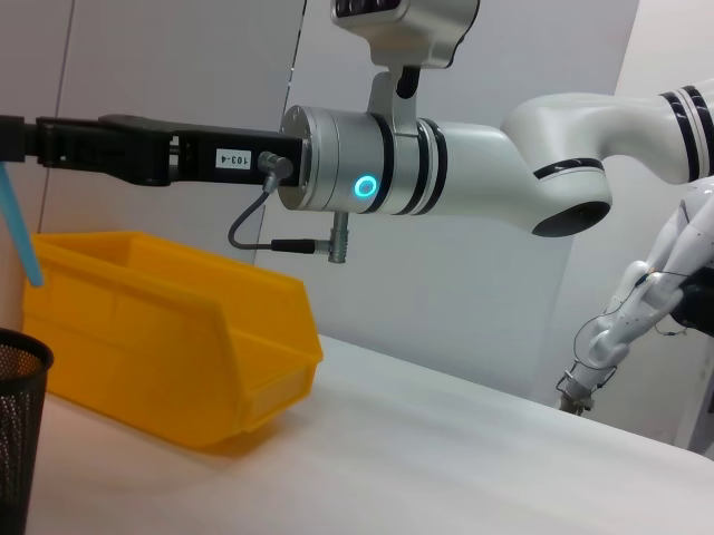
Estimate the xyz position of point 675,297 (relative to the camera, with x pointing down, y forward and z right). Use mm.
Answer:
(68, 1790, 849)

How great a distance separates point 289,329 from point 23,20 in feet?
1.008

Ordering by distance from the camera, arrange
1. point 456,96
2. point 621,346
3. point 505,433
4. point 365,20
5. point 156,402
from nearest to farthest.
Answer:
1. point 365,20
2. point 156,402
3. point 505,433
4. point 456,96
5. point 621,346

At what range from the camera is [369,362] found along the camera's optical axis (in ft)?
2.667

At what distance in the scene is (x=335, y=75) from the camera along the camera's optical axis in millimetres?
883

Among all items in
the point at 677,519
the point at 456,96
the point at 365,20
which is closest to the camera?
the point at 365,20

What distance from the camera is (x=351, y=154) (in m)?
0.415

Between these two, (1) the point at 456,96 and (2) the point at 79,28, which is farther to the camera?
(1) the point at 456,96

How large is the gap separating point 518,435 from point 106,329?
0.409m

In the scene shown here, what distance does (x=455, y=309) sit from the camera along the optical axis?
86.4 centimetres

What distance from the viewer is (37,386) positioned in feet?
1.064

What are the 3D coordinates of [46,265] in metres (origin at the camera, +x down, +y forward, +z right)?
(-0.004, 0.517, -0.229)

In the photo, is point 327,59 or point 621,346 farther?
point 621,346

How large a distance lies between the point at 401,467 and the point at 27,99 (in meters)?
0.401

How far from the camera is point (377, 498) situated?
0.493m

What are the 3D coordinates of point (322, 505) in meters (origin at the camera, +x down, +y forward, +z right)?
(0.161, 0.467, -0.018)

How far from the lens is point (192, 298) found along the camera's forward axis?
0.470m

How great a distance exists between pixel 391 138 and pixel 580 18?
0.487 m

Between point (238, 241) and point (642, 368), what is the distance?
191.5cm

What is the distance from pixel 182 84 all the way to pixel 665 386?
7.048 feet

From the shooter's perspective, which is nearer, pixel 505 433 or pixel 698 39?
pixel 505 433

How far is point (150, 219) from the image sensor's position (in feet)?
2.245

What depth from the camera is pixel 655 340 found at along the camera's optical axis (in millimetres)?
2344
